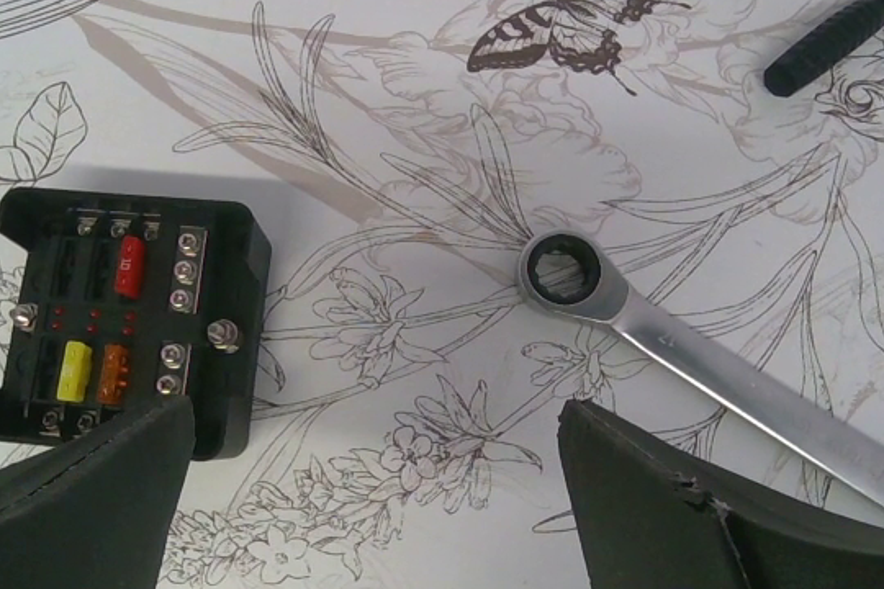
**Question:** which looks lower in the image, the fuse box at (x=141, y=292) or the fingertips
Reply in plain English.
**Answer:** The fingertips are lower in the image.

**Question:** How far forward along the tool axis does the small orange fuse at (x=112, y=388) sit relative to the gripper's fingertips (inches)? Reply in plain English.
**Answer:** The approach-axis offset between the TCP and the small orange fuse at (x=112, y=388) is 1.5in.

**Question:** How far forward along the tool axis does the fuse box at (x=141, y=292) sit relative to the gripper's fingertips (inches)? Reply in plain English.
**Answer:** The approach-axis offset between the TCP and the fuse box at (x=141, y=292) is 2.7in.

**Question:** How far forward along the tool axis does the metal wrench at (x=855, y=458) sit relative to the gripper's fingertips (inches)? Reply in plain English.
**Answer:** The approach-axis offset between the TCP and the metal wrench at (x=855, y=458) is 1.0in.

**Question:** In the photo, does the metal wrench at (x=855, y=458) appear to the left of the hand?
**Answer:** Nope

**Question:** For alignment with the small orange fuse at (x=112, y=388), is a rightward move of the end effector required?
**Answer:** Nope

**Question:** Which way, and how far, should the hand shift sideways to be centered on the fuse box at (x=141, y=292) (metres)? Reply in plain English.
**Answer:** Compared with the fingertips, the fuse box at (x=141, y=292) sits off to the side by 0.077m left.

